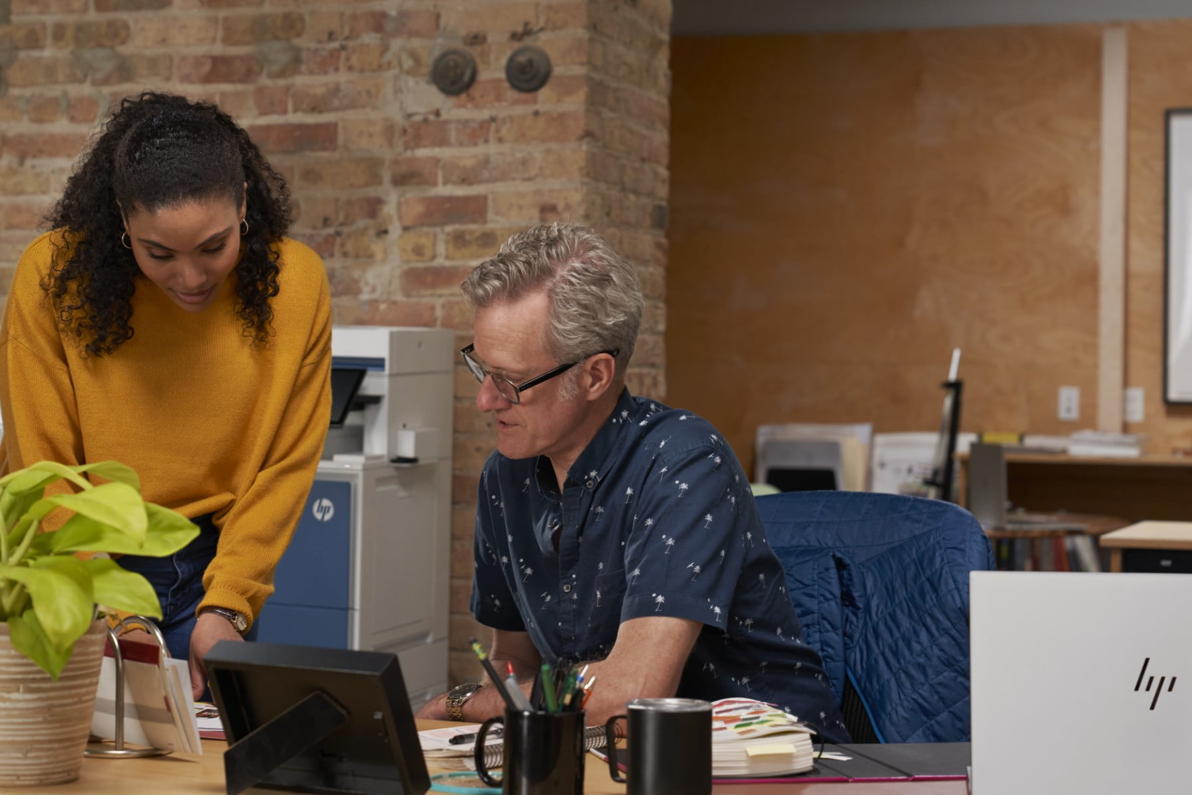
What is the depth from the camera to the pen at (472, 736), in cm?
138.5
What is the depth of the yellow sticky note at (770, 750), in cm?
129.4
